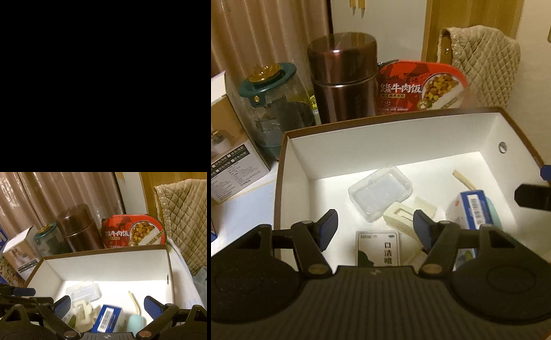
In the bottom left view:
If you stretched a string from the point at [59, 237] straight to the red instant-meal tub at [133, 233], how long would it be (cm)?
Roughly 24.4 cm.
How much distance separates the camera from the cream plastic rack at [84, 313] (cm)?
Roughly 26.5 cm.
Checking: how far is the red instant-meal tub at [133, 233] from my camera right now (cm)?
Roughly 36.6 cm.
How far is the point at [57, 305] away from the brown metal canister at [78, 227] (cm)?
Roughly 28.1 cm.
